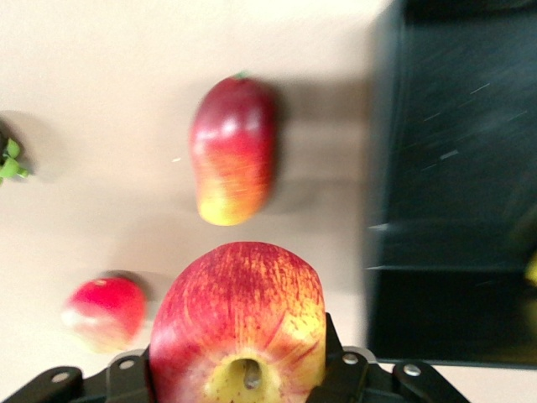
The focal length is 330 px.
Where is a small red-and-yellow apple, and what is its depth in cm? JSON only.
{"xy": [239, 333], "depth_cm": 10.8}
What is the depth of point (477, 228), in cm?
29.1
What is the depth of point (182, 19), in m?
0.243
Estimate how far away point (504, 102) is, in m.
0.242
